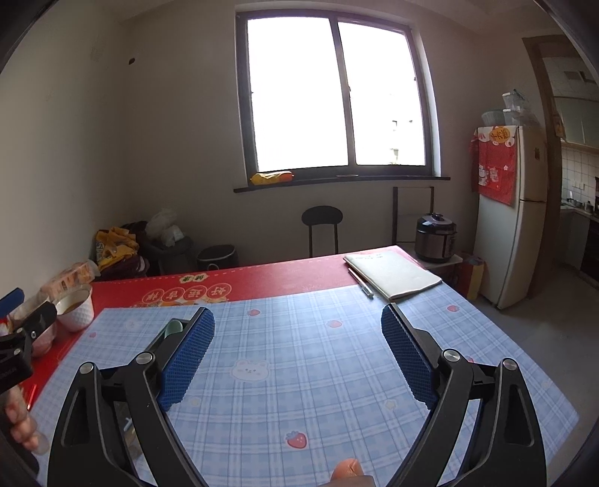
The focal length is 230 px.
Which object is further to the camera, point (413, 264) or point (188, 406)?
point (413, 264)

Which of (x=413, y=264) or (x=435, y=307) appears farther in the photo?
(x=413, y=264)

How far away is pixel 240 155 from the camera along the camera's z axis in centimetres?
128.8

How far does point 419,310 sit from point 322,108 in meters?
1.435

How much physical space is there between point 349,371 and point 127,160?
5.515 ft

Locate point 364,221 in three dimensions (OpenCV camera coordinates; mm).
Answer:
(461, -188, 1498)

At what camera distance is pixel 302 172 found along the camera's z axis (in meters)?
1.476

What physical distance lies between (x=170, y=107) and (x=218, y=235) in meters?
0.923

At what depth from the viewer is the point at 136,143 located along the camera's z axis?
45.21 inches

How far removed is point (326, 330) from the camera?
425mm

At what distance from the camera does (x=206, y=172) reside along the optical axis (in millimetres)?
1289

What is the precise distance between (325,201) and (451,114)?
128.7 centimetres

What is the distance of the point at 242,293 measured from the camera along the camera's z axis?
58.6 cm

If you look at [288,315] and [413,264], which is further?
[413,264]

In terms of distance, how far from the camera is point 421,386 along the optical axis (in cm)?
6.4

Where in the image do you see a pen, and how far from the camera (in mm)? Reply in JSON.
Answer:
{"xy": [362, 284], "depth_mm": 557}

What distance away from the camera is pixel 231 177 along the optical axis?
4.329ft

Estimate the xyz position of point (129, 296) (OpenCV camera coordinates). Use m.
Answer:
(-0.534, 0.151, 0.595)
